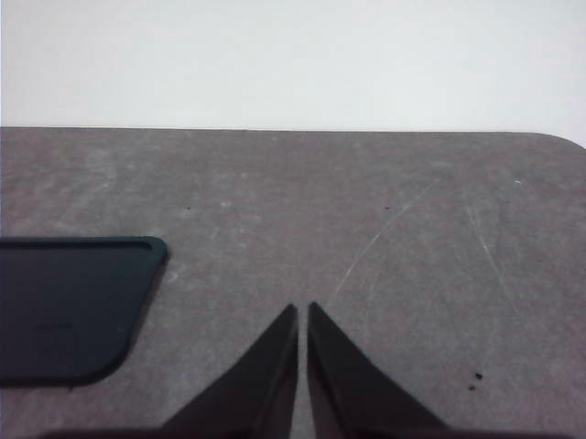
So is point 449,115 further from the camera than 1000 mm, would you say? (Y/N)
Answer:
N
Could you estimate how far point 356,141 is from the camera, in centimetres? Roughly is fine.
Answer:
Maybe 67 cm.
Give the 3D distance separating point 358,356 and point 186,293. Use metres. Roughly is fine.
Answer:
Somewhere around 0.26 m.
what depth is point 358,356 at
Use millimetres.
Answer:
89 mm, roughly.
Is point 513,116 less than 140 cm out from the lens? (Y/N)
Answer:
Y
